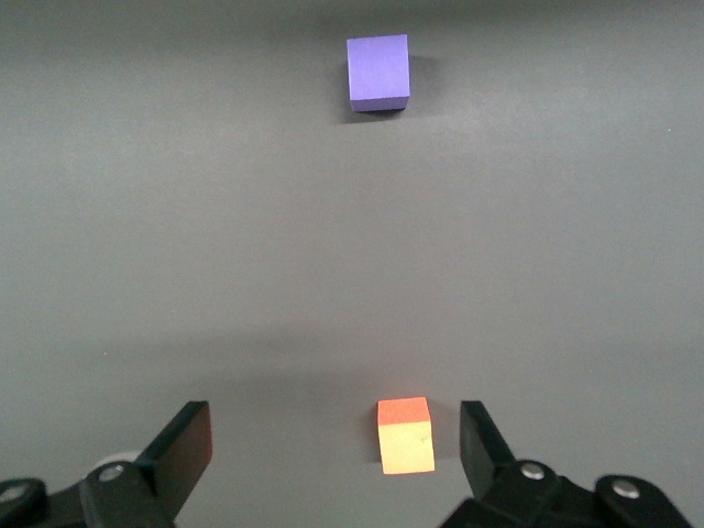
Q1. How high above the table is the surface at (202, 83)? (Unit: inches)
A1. 0.0in

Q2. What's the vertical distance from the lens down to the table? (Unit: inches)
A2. 20.1in

